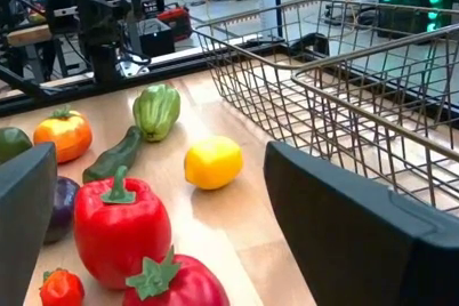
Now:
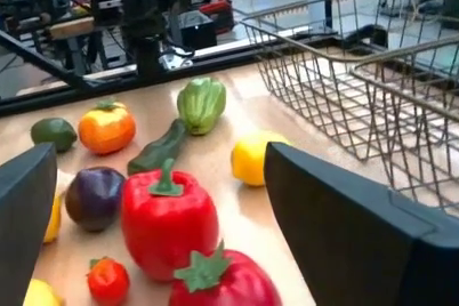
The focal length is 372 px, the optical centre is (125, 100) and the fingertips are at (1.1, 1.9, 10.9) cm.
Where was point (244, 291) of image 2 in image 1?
[193, 295]
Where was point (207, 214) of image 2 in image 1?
[159, 220]
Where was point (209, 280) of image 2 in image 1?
[159, 286]
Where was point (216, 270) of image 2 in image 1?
[166, 275]
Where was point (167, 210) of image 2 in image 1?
[119, 218]
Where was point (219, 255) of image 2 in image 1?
[170, 260]
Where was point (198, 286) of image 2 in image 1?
[149, 292]
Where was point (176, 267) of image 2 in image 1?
[128, 275]
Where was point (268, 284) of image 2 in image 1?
[217, 287]
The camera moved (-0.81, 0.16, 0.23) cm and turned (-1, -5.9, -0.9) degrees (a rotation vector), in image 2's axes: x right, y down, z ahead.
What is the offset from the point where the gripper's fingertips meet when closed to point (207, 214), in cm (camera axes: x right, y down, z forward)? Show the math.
Same point in image 1: (159, 220)
Lens distortion: small
Without the rotation = (159, 220) rotated by (1, 5.9, 0.9) degrees = (196, 215)
Disparity in x = 196 - 207 = -11 px
Pixels from centre = 196 - 125 = 71 px
Depth = (focal length × move right - pixels from centre × move ahead) / disparity = (372 × (-0.81) - 71 × 0.23) / (-11) = (-301.32 - 16.33) / (-11) = -317.65 / (-11) = 28.9 cm
Right of the camera = (x - centre x) × depth / focal length = (207 - 125) × 28.9 / 372 = 6.4 cm
Down from the camera = (y - centre y) × depth / focal length = (214 - 100) × 28.9 / 372 = 8.9 cm
Offset = (right, down, depth) - fingertips = (6.4, 8.9, 28.9) - (1.1, 1.9, 10.9) = (5.3, 7.0, 18.0) cm
Between the fingers? no
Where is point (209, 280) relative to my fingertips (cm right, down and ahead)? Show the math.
Same point in image 1: (159, 286)
Lens distortion: small
Without the rotation = (159, 286) rotated by (1, 5.9, 0.9) degrees = (195, 281)
Disparity in x = 195 - 209 = -14 px
Pixels from centre = 195 - 125 = 70 px
Depth = (focal length × move right - pixels from centre × move ahead) / disparity = (372 × (-0.81) - 70 × 0.23) / (-14) = (-301.32 - 16.1) / (-14) = -317.42 / (-14) = 22.7 cm
Right of the camera = (x - centre x) × depth / focal length = (209 - 125) × 22.7 / 372 = 5.1 cm
Down from the camera = (y - centre y) × depth / focal length = (280 - 100) × 22.7 / 372 = 11.0 cm
Offset = (right, down, depth) - fingertips = (5.1, 11.0, 22.7) - (1.1, 1.9, 10.9) = (4.0, 9.1, 11.8) cm
Between the fingers? no
